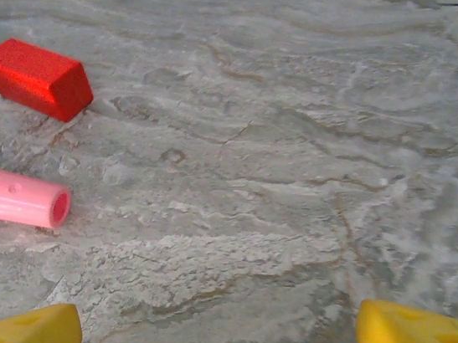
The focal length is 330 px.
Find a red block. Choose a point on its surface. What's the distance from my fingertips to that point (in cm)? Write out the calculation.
Where the fingertips would meet: pixel (219, 318), depth ≈ 9.3 cm
Red block: pixel (33, 76), depth ≈ 19.3 cm
Forward = object depth - fingertip depth = 19.3 - 9.3 = 10.0 cm
Right of the fingertips ≈ -10.9 cm
Down from the fingertips ≈ -10.6 cm
Distance = sqrt(forward^2 + right^2 + down^2) = sqrt(10.0^2 + (-10.9)^2 + (-10.6)^2) = 18.2 cm
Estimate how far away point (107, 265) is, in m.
0.158
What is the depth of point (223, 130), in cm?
21.2
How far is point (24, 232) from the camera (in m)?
0.167
